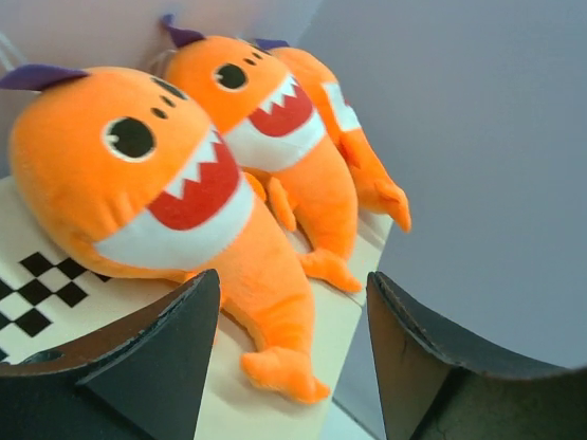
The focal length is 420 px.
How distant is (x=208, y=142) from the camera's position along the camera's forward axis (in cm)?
23.2

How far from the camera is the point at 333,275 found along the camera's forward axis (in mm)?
336

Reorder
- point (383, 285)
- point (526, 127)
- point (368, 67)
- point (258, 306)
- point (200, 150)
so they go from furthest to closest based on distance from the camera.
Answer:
point (368, 67)
point (526, 127)
point (258, 306)
point (200, 150)
point (383, 285)

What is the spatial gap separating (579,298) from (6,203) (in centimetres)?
67.0

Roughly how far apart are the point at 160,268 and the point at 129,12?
17.4 centimetres

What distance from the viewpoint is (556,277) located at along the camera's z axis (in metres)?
0.57

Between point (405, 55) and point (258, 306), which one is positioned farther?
point (405, 55)

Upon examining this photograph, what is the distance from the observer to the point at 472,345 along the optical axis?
0.260ft

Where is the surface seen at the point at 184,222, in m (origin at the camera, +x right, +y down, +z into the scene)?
(-0.055, 0.001, 0.215)

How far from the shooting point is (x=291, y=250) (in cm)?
26.9

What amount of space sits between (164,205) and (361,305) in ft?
0.67

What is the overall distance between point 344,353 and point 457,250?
0.38m

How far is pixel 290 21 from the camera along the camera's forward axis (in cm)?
50.3

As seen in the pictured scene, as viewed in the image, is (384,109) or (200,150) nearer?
(200,150)

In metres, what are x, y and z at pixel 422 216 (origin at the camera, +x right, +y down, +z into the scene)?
(0.194, -0.005, 0.618)

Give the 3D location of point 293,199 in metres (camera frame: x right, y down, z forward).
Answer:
(0.000, -0.017, 0.342)

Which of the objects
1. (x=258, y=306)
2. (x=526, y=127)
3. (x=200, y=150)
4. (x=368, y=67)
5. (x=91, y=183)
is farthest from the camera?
(x=368, y=67)

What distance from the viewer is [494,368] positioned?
0.207ft

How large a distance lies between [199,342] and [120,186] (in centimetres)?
10.5

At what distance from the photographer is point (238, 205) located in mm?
238

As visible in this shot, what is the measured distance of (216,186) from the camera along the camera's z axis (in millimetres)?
226

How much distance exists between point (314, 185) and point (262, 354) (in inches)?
6.01

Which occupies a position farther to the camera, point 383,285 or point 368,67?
point 368,67
